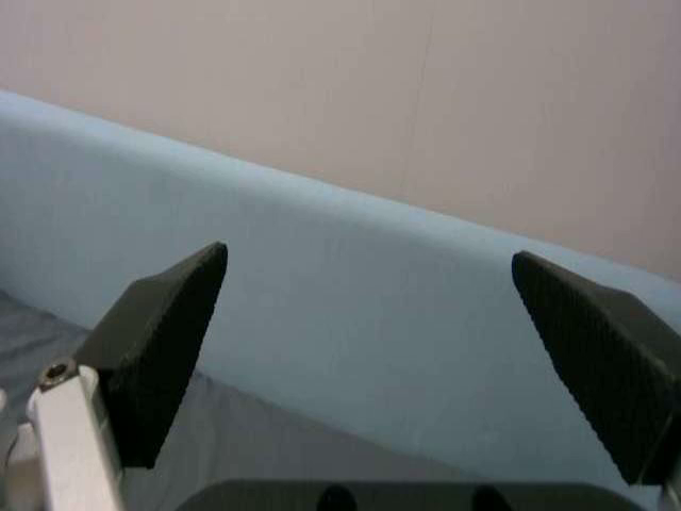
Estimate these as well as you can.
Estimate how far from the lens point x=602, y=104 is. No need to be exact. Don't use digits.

six hundred twelve millimetres

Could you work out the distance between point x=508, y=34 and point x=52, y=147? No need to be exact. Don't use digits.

seven hundred twenty millimetres

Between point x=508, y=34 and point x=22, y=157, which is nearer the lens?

point x=22, y=157

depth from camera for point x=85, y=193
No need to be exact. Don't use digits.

four hundred thirty-six millimetres

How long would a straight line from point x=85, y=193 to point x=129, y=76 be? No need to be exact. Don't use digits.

four hundred four millimetres

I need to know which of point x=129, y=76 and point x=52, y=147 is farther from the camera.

point x=129, y=76

